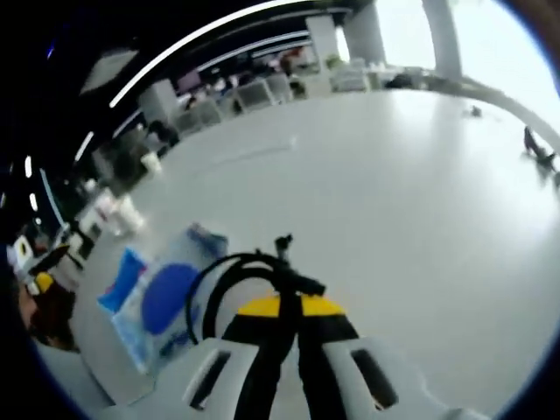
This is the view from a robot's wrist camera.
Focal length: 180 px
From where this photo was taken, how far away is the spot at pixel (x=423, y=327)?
10.2 cm.
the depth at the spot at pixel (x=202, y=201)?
32.7 cm.
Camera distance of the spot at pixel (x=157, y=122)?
233.0 cm.
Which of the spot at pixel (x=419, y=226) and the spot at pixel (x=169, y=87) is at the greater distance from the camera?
The spot at pixel (x=169, y=87).
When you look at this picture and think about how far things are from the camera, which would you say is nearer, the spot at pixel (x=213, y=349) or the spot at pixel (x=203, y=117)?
The spot at pixel (x=213, y=349).
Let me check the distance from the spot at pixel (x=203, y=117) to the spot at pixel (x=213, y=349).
268.0 cm.
